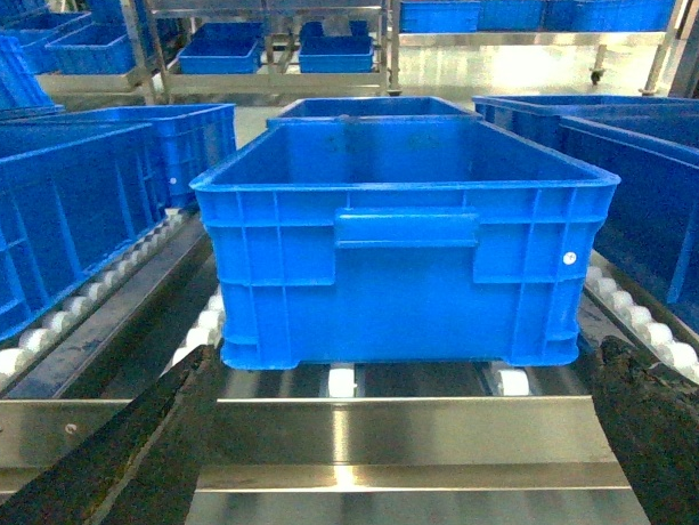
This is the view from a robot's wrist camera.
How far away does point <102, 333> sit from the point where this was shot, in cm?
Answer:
It's 43.4 centimetres away.
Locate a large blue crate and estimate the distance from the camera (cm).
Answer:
<405, 255>, 34.7 centimetres
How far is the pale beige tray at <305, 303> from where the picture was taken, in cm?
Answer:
This photo doesn't show any pale beige tray.
